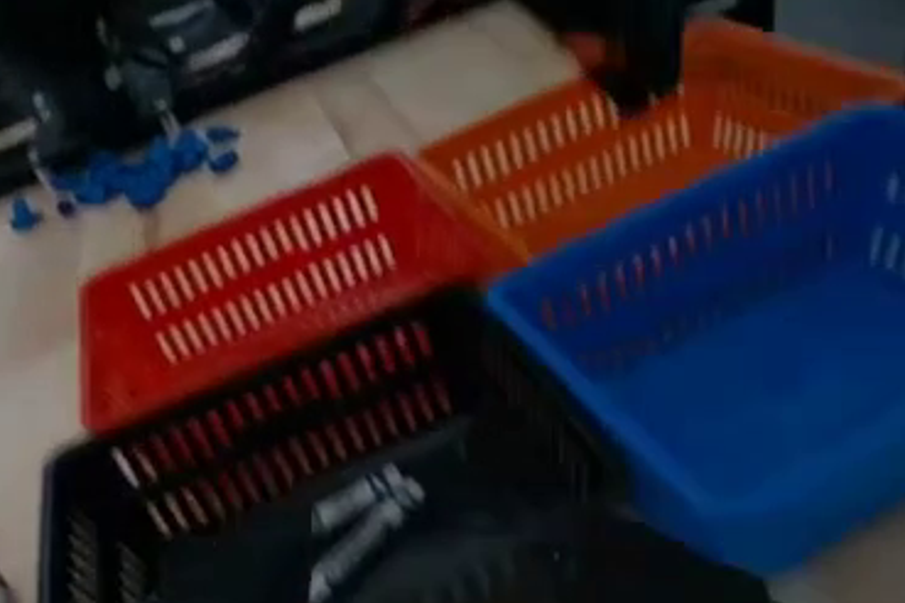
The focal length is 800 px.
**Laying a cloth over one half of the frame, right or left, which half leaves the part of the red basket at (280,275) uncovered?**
Right.

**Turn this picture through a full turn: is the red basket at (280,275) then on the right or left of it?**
Left.

